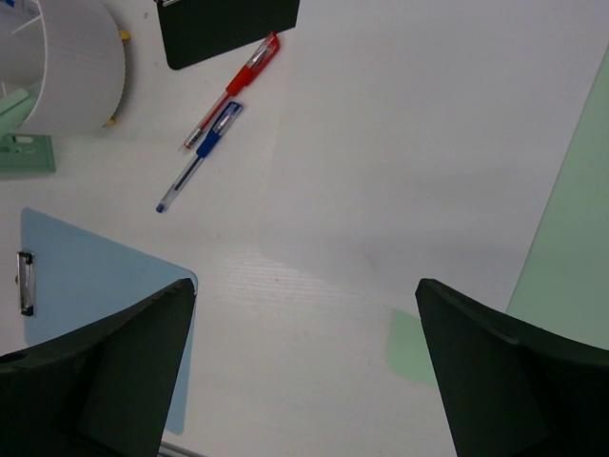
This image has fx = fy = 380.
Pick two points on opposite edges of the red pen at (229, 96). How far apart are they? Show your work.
Actual size ~ 13.8 cm
Edges: (186, 150), (277, 38)
Apparent size = sqrt((277 - 186)**2 + (150 - 38)**2) = 144 px
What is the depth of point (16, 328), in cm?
56.5
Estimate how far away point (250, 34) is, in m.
0.327
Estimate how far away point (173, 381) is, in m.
0.128
